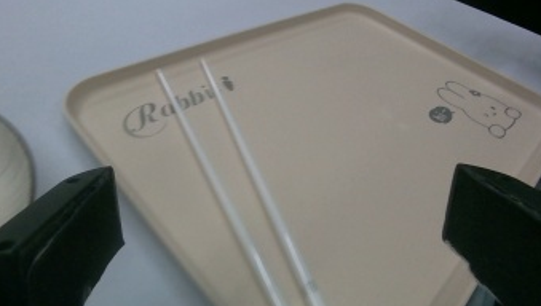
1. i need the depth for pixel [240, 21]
37.8 centimeters
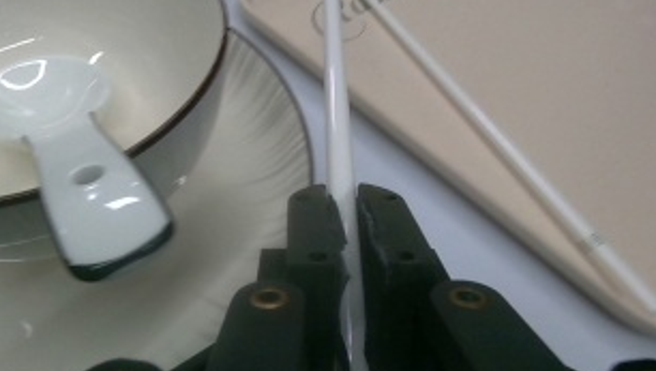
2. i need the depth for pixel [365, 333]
8.8 centimeters
